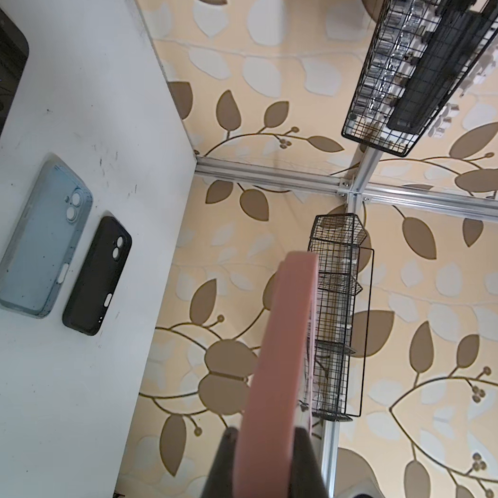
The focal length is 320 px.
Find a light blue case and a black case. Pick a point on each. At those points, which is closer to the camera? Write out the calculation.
Light blue case: at (30, 275), depth ~ 32.8 cm
Black case: at (100, 273), depth ~ 44.5 cm
Depths: 32.8 < 44.5
Closer to the camera: light blue case
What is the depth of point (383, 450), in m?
0.665
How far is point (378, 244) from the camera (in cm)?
78.5
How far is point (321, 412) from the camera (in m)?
0.593
